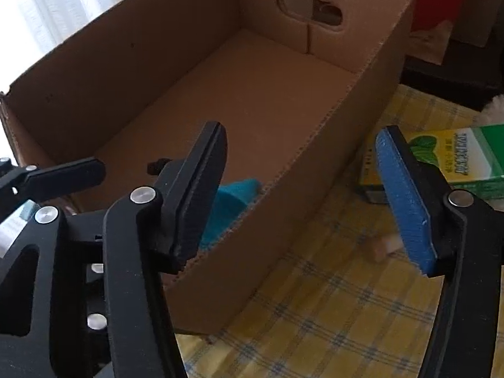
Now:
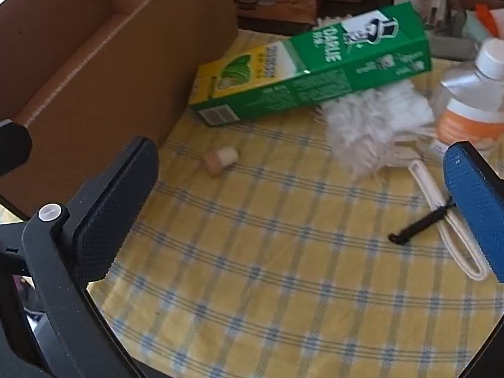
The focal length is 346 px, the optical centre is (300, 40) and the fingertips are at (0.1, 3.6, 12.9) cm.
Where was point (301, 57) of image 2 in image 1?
[496, 157]
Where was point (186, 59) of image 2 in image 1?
[360, 125]
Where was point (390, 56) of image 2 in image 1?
out of view
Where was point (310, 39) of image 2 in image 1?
out of view
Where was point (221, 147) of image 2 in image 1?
[388, 233]
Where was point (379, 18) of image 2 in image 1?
out of view
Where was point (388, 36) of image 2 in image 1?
out of view
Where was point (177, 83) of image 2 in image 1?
[344, 155]
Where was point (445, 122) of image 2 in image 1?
out of view
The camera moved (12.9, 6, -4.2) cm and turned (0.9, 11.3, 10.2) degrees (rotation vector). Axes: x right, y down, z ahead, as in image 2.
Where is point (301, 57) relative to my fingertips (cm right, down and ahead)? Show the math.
Match in image 1: (496, 157)
Lens distortion: too large to triangulate
Depth by eye ≈ 31.6 cm
Right of the camera = (x − centre x) × depth ÷ focal length = (301 − 300) × 31.6 ÷ 346 = 0.1 cm
Down from the camera = (y − centre y) × depth ÷ focal length = (57 − 40) × 31.6 ÷ 346 = 1.6 cm
Offset = (right, down, depth) − fingertips = (0.1, 1.6, 31.6) − (0.1, 3.6, 12.9) = (0.0, -2.0, 18.7) cm
Between the fingers? no
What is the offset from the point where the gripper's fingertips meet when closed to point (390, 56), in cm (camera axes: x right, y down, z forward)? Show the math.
Match in image 1: out of view, so can't triangulate
Depth by eye ≈ 28.7 cm
Right of the camera ≈ 7.6 cm
Down from the camera ≈ 1.4 cm
Offset = (right, down, depth) − fingertips = (7.6, 1.4, 28.7) − (0.1, 3.6, 12.9) = (7.5, -2.2, 15.8) cm
Between the fingers? no
